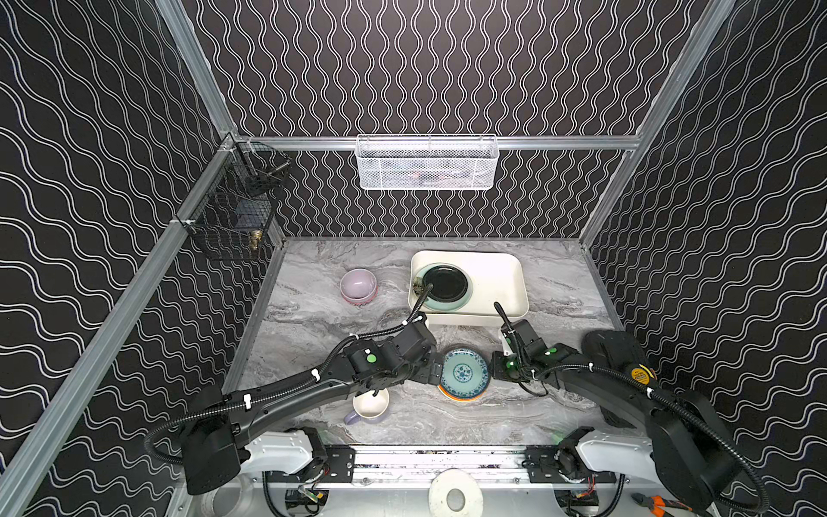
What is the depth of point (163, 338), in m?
0.695
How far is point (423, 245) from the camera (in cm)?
120.5
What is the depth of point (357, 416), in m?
0.760
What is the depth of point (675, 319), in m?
0.815
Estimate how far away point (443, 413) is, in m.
0.839
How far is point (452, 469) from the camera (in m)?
0.767
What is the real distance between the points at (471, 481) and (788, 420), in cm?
59.5
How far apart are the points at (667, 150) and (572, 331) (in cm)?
56.1
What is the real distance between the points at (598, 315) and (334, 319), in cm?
84.2
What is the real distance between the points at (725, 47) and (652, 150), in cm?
26.1
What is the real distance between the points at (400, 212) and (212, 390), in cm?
86.0
